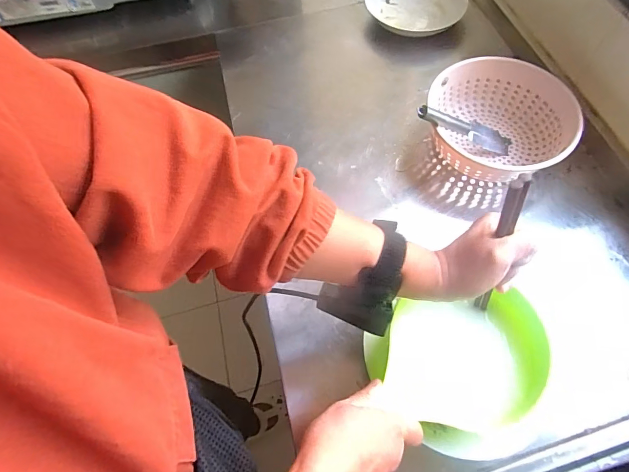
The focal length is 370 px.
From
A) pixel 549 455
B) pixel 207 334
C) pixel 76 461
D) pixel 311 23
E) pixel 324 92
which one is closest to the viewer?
pixel 76 461

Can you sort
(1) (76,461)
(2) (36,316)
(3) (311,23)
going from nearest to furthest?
(2) (36,316) < (1) (76,461) < (3) (311,23)

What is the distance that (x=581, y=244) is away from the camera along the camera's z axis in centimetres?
53.5

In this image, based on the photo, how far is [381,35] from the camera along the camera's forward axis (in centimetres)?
70.0

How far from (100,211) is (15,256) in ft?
0.126

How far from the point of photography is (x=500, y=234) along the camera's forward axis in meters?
0.285

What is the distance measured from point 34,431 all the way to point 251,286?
130mm

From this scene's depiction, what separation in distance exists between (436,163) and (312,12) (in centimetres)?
43.1

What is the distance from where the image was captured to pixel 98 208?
0.636ft

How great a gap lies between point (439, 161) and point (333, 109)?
198mm

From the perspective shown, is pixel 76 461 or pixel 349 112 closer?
pixel 76 461

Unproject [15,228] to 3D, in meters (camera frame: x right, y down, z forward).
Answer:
(-0.127, -0.004, 0.170)

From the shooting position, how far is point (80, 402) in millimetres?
182

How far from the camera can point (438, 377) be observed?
38.1cm

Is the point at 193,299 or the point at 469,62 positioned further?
the point at 193,299

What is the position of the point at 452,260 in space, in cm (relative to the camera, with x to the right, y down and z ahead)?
(11.4, 1.9, 29.7)

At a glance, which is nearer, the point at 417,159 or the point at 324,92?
the point at 417,159

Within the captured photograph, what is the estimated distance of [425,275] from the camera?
0.983 feet

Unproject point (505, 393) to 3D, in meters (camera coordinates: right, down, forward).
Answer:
(0.186, 0.151, 0.352)

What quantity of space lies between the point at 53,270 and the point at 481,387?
0.365m

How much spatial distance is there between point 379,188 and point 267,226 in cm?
32.1

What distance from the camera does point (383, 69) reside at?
66.1 cm

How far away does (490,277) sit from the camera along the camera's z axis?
288 millimetres
